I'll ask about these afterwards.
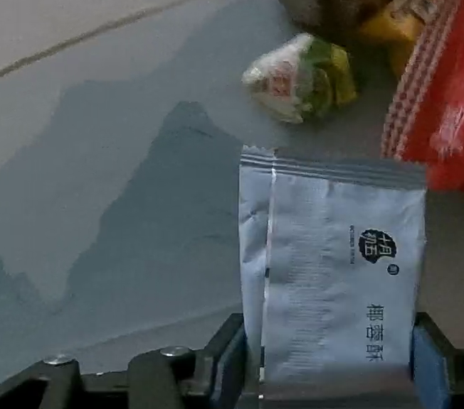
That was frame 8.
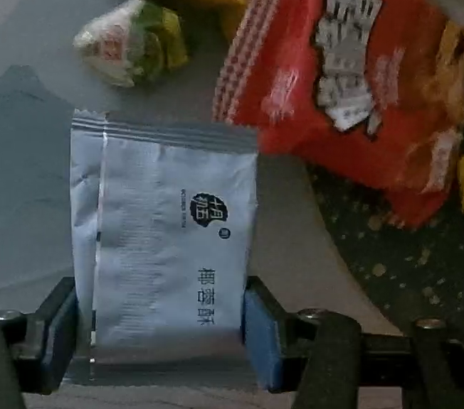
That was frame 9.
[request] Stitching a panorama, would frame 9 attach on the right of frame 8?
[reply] Yes.
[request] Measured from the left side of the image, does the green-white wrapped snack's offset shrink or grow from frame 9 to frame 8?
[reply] Grow.
